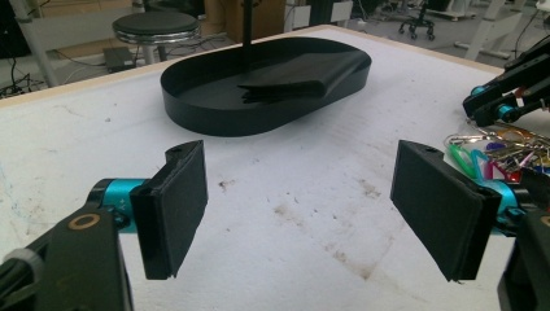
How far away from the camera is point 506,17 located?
2314 millimetres

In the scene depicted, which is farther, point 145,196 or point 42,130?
point 42,130

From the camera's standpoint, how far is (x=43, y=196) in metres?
0.20

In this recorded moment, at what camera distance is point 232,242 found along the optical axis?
0.18m

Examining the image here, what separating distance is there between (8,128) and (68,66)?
209.6 centimetres

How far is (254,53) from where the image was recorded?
1.357 feet

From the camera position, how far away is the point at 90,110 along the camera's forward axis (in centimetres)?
29.9

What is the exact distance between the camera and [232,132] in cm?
26.9

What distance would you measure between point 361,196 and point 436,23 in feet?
14.13

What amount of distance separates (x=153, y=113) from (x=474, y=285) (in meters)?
0.31

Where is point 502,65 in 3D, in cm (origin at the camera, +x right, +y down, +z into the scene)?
(199.7, -79.3, 245.1)

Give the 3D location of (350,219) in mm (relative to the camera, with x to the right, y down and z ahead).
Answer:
(54, 46, 200)

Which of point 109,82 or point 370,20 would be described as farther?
point 370,20

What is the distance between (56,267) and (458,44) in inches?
143.81

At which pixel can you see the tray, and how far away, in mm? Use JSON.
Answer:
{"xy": [214, 117], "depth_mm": 258}

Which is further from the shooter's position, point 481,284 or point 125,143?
point 125,143

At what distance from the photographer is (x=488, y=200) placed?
0.07m

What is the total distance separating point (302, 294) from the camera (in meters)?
0.16
